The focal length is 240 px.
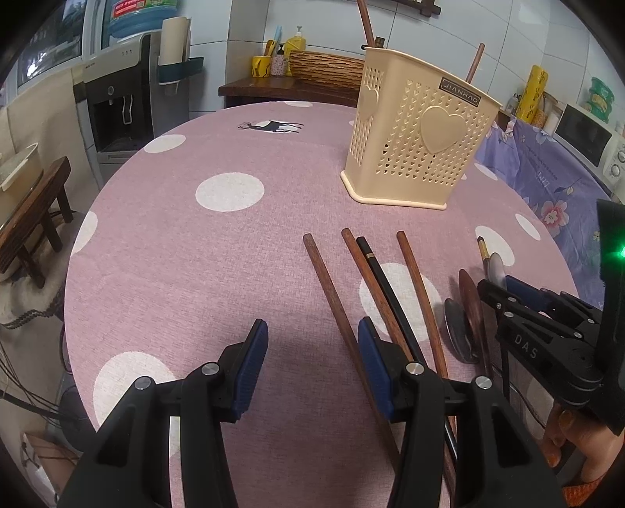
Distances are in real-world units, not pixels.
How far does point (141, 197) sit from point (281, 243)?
166 millimetres

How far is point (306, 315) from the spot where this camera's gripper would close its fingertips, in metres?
0.020

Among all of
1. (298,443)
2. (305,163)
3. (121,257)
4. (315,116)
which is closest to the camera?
(298,443)

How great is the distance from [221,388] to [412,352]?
0.119 metres

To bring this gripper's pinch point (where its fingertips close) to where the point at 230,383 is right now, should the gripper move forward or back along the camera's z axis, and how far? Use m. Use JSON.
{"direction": "back", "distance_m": 0.063}

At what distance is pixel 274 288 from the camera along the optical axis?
0.159 meters

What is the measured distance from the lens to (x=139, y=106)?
47.0cm

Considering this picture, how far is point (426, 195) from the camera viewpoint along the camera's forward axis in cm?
24.5

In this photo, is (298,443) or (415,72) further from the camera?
(415,72)

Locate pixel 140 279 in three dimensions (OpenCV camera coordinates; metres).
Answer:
(-0.127, 0.013, 0.143)

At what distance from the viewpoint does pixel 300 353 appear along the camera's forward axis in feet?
0.435

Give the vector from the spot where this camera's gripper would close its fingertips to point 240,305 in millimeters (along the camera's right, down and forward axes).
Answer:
(-46, -7, 16)

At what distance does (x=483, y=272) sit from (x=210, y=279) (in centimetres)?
25.2

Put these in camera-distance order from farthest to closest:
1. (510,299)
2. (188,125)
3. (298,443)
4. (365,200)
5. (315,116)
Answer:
1. (315,116)
2. (188,125)
3. (365,200)
4. (510,299)
5. (298,443)

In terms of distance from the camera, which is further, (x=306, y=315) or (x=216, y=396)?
(x=306, y=315)

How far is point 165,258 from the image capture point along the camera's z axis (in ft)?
0.520

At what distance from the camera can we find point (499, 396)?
2.00 inches

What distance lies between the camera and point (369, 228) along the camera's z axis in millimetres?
213

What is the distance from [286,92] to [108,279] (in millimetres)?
756

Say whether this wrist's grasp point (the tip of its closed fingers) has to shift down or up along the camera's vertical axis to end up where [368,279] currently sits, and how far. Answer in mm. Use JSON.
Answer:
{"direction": "up", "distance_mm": 22}

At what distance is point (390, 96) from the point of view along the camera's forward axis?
15.1cm

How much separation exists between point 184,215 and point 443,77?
0.257 m

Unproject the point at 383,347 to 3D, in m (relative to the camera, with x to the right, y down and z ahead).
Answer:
(0.028, 0.034, 0.089)

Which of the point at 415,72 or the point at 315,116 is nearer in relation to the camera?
the point at 415,72

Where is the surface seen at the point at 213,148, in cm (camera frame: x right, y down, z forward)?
(-13.5, -15.4, 27.9)

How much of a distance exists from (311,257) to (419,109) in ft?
0.520

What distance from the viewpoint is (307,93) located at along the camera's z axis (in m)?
0.631
